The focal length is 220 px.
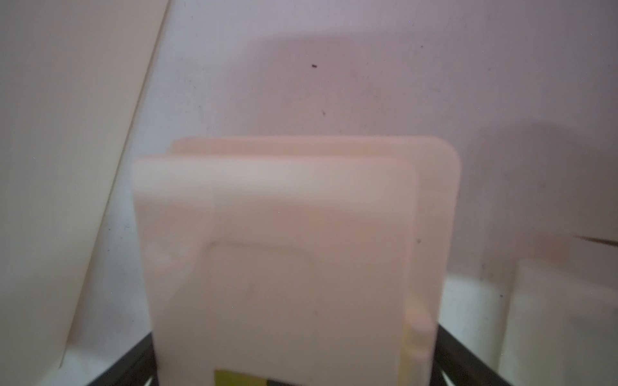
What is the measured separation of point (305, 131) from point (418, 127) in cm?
6.3

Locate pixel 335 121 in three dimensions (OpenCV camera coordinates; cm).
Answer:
(2.1, -3.9, 12.7)

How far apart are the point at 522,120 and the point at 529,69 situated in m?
0.024

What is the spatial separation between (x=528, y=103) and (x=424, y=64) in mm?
55

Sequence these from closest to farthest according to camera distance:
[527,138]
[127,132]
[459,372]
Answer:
[459,372] → [527,138] → [127,132]

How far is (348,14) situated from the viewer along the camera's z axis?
0.124 metres

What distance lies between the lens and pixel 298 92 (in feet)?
0.425

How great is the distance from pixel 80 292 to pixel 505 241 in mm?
277

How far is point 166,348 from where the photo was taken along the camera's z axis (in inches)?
2.99

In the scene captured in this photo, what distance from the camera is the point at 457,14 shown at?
0.115m

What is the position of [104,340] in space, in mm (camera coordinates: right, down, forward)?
(-142, 100, 157)

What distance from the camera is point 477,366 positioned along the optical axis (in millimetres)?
65

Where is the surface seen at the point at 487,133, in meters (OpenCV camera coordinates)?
(0.100, -0.029, 0.115)

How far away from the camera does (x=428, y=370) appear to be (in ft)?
0.244

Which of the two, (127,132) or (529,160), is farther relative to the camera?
(127,132)

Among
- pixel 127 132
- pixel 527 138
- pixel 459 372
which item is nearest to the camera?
pixel 459 372

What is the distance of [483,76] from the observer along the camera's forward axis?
0.374ft

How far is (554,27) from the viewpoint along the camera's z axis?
0.357 feet

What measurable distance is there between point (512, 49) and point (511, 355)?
0.495 feet

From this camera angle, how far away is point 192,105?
0.140 m

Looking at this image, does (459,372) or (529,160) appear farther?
(529,160)

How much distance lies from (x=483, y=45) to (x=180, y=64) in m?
0.177
